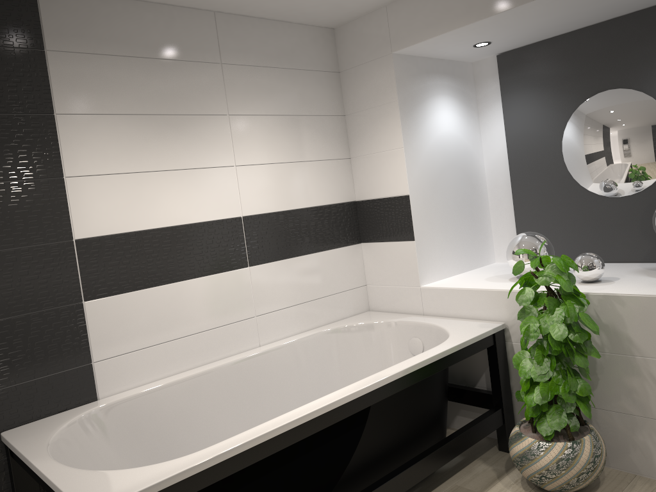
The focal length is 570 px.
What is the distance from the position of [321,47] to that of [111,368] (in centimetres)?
224

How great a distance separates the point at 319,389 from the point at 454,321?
0.86m

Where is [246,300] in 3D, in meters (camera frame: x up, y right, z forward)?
(-0.40, -0.45, 3.12)

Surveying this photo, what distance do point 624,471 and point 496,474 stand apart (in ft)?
1.91

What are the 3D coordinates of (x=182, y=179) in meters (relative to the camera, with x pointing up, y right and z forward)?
(0.25, -0.74, 2.89)

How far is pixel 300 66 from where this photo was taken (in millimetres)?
3463

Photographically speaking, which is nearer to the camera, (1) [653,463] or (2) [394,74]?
(1) [653,463]

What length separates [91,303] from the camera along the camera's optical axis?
256cm

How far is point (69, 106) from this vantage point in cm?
254

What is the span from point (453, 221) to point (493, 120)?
0.77 m

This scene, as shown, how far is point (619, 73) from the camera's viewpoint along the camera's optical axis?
321 cm

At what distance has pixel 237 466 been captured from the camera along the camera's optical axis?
74.3 inches

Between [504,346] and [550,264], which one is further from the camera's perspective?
[504,346]

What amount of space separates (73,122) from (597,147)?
2811 millimetres

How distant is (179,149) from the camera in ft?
9.48

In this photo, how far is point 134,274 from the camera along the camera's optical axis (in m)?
2.70

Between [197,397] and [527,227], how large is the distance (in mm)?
2331

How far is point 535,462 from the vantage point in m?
2.47

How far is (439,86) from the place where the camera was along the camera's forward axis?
12.0 ft

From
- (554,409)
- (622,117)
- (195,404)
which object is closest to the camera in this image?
(554,409)

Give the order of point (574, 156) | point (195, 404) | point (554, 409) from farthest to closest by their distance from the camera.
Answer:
point (574, 156) → point (195, 404) → point (554, 409)

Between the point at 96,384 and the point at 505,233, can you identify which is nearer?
the point at 96,384

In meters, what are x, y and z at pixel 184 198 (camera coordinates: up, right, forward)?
(0.15, -0.73, 2.90)
